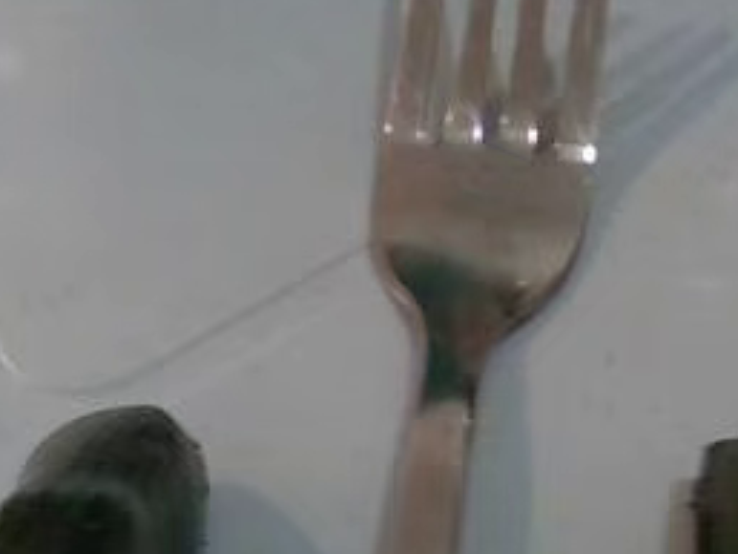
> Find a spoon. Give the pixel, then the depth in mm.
not in this picture
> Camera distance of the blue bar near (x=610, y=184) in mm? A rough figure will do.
not in this picture
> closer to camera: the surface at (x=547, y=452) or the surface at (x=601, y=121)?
the surface at (x=547, y=452)
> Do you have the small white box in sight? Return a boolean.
false
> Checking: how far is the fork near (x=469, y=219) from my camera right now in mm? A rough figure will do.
126 millimeters
